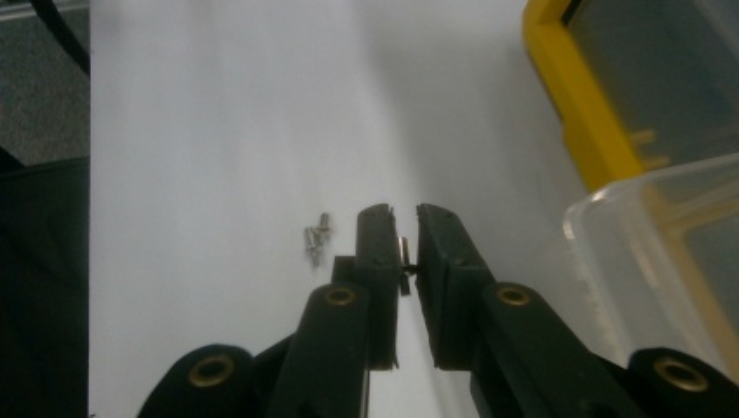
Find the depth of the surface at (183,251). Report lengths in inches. 7.4
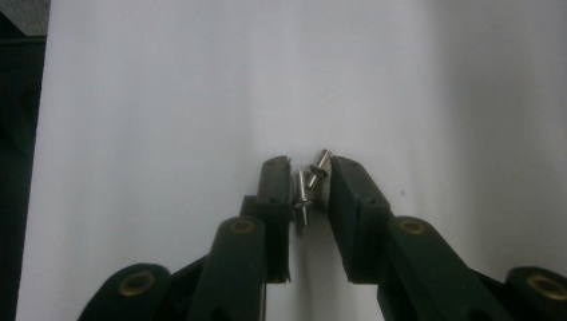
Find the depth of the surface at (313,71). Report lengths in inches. 4.8
